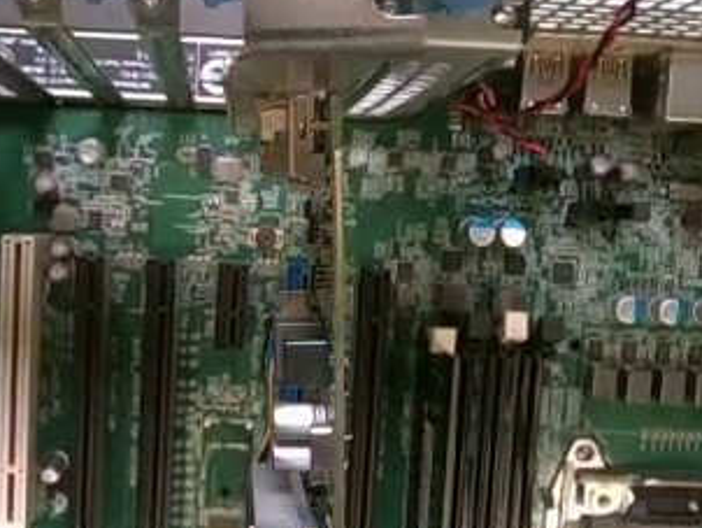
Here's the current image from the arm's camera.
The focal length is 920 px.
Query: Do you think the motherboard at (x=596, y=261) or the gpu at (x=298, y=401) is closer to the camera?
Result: The gpu.
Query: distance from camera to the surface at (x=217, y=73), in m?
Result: Roughly 0.21 m.
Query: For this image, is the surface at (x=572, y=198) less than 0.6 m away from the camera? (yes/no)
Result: Yes.
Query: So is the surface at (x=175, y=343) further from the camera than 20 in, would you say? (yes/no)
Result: No.
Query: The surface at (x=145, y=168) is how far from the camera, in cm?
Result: Roughly 26 cm.
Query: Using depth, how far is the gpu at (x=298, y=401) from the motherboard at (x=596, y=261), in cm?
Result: Roughly 16 cm.
